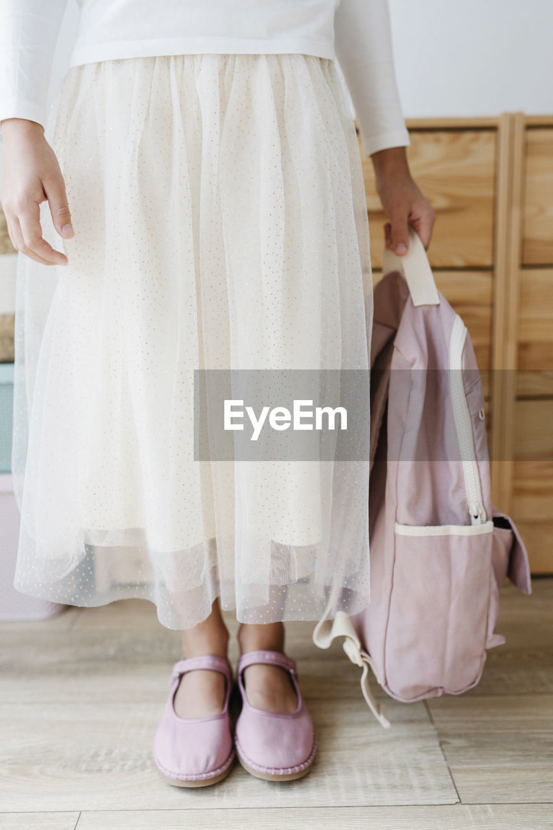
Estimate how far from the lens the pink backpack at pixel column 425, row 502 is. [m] Close to 0.782 meters.
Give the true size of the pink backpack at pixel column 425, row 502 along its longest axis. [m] That's around 0.422 meters.
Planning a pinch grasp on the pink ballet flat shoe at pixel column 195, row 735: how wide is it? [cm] Maybe 7.0 centimeters.
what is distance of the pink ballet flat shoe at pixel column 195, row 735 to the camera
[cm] 79.5 centimeters.
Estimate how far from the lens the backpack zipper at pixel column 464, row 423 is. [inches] Roughly 30.5 inches.
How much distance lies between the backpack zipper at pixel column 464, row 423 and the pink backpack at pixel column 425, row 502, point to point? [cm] It comes to 8.0 centimeters.
